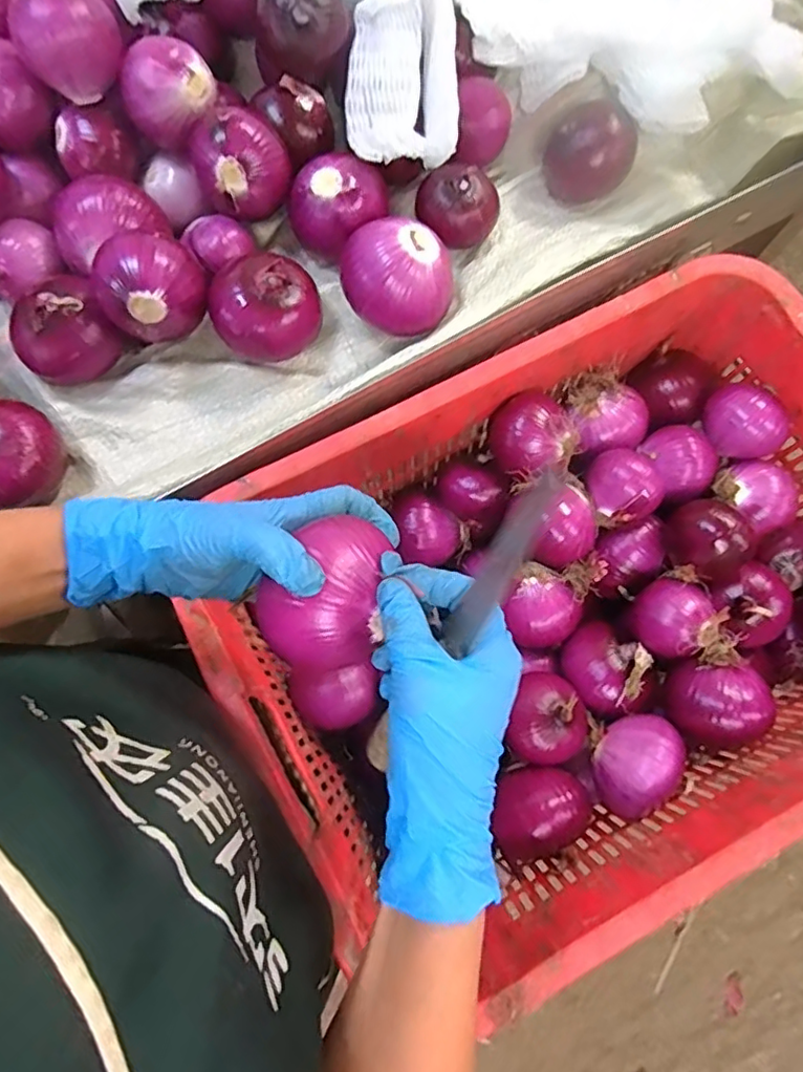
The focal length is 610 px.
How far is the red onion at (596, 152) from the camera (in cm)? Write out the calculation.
Opposite edges: (589, 101), (589, 203)
Actual span ≈ 9.2 cm
Span in the image = 203 - 101 = 102 px
Distance from the camera = focal length × actual span / span in the image = 610 × 9.2 / 102 = 55.0 cm
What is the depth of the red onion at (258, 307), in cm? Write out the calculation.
Opposite edges: (208, 307), (322, 307)
Actual span ≈ 9.6 cm
Span in the image = 322 - 208 = 114 px
Distance from the camera = focal length × actual span / span in the image = 610 × 9.6 / 114 = 51.4 cm
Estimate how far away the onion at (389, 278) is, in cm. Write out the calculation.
Opposite edges: (397, 217), (397, 338)
Actual span ≈ 9.9 cm
Span in the image = 338 - 217 = 121 px
Distance from the camera = focal length × actual span / span in the image = 610 × 9.9 / 121 = 49.9 cm
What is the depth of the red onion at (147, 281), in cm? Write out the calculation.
Opposite edges: (90, 286), (206, 286)
Actual span ≈ 9.3 cm
Span in the image = 206 - 90 = 116 px
Distance from the camera = focal length × actual span / span in the image = 610 × 9.3 / 116 = 48.9 cm
